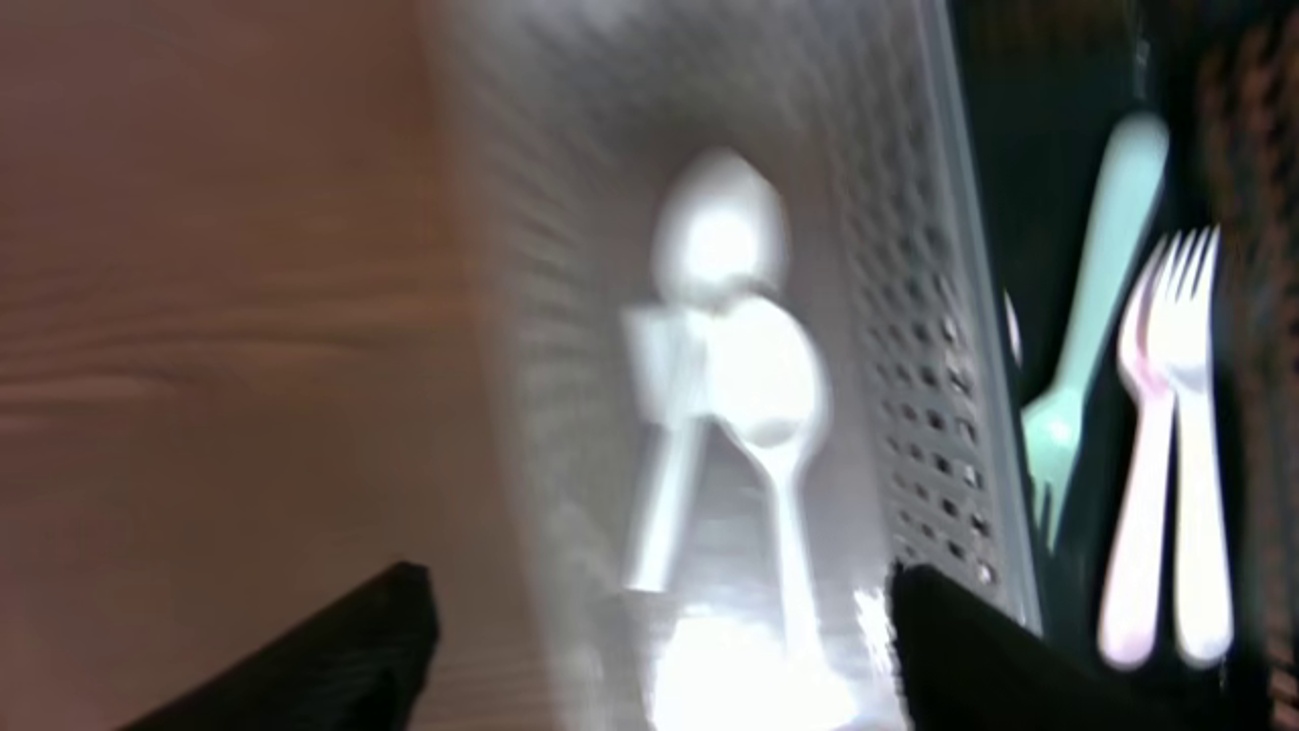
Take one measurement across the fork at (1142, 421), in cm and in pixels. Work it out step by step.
Actual size ≈ 16.7 cm
Opposite edges: (1125, 669), (1155, 250)
Size in pixels = √((1155 − 1125)² + (669 − 250)²) = 420 px
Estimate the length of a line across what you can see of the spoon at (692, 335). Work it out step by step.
Actual size ≈ 15.8 cm
Opposite edges: (631, 529), (748, 163)
Size in pixels = √((748 − 631)² + (529 − 163)²) = 384 px
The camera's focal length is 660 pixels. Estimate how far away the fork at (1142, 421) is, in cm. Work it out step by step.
Depth = focal length × actual size ÷ size in pixels = 660 × 16.7 ÷ 420 = 26.2 cm
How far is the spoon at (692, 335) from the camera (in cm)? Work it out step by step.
Depth = focal length × actual size ÷ size in pixels = 660 × 15.8 ÷ 384 = 27.2 cm
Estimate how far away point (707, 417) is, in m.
0.27
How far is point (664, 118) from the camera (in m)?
0.27
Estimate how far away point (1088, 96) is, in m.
0.26
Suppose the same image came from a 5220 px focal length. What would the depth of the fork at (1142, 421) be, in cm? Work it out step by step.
Depth = focal length × actual size ÷ size in pixels = 5220 × 16.7 ÷ 420 = 207.6 cm
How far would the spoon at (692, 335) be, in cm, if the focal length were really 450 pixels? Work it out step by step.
Depth = focal length × actual size ÷ size in pixels = 450 × 15.8 ÷ 384 = 18.5 cm
